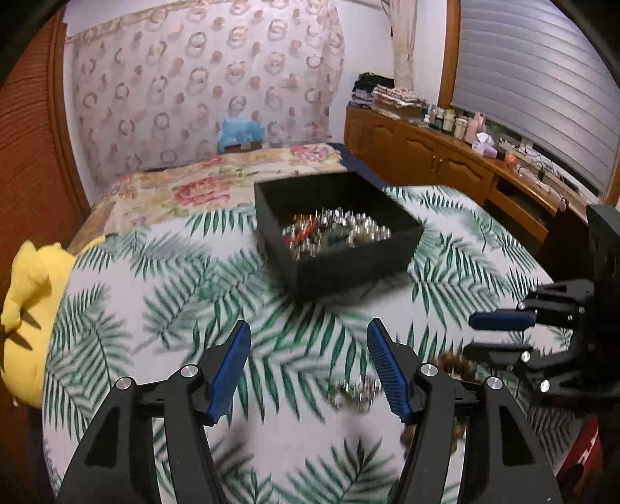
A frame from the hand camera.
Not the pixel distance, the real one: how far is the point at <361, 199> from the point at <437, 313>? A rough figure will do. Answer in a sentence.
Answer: It comes to 159 mm.
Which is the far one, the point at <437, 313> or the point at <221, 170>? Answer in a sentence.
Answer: That would be the point at <221, 170>.
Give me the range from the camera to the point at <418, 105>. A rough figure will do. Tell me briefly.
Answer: Estimated at 1341 mm.
